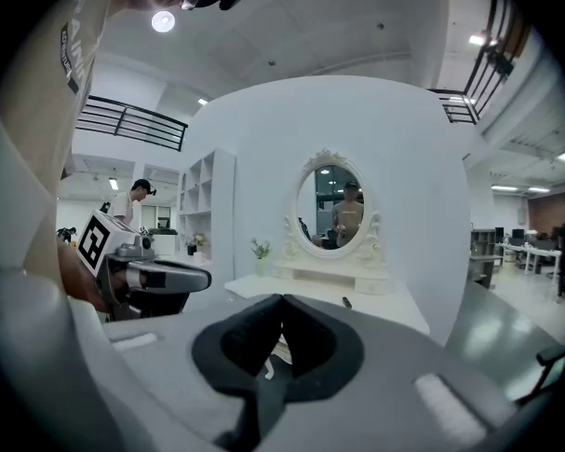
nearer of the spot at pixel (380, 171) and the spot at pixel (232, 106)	spot at pixel (380, 171)
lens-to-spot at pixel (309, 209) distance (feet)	3.3
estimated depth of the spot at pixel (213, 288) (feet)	4.2
